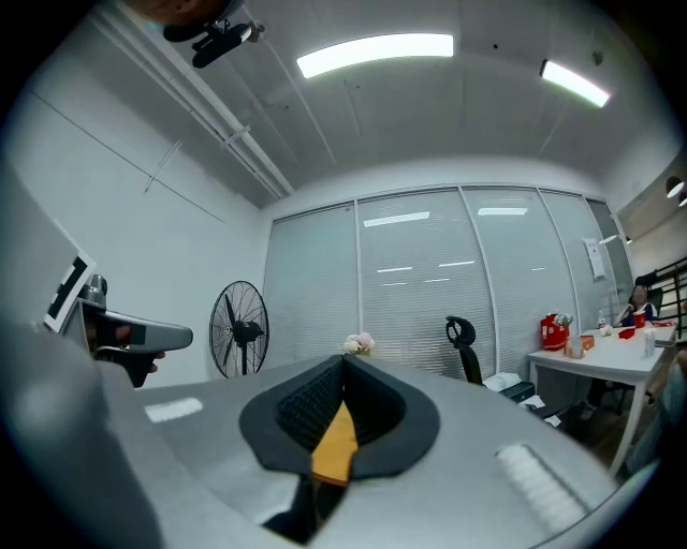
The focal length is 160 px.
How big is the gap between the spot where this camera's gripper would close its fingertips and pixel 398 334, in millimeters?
1276

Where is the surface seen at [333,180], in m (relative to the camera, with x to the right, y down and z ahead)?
(-0.120, -1.172, 1.870)

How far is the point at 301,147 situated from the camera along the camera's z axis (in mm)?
2135

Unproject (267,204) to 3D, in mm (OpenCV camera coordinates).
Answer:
(-1081, -1005, 2112)

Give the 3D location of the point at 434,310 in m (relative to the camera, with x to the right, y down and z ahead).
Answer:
(0.732, 0.294, 1.184)

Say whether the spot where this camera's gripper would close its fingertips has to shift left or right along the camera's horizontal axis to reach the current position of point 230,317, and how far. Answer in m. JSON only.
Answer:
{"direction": "left", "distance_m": 0.898}

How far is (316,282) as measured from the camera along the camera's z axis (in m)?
1.561

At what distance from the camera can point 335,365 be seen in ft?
0.321

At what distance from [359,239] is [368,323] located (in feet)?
2.574

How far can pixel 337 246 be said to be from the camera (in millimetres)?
1599

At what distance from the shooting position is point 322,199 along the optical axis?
1822 mm

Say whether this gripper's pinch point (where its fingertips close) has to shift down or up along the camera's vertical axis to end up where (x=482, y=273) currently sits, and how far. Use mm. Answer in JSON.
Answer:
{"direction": "up", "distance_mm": 52}

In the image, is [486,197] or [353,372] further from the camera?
[486,197]

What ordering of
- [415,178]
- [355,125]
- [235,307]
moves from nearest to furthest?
[235,307]
[415,178]
[355,125]

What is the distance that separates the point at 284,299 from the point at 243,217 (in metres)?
1.226

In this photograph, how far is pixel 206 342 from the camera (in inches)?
47.58

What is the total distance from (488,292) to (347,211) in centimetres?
155.4

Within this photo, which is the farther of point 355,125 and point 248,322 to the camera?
point 355,125

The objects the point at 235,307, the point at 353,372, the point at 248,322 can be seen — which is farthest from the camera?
the point at 235,307

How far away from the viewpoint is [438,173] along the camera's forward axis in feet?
4.895

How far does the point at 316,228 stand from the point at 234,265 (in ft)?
3.364

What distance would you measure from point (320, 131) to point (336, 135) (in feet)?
2.401

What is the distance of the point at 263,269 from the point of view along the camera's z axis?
1788mm

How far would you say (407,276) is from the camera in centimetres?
132.2

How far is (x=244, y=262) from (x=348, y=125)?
236.6cm

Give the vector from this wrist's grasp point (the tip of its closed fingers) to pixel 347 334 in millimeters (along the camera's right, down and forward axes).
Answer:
(45, 466, 1238)

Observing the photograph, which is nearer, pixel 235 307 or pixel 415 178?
pixel 235 307
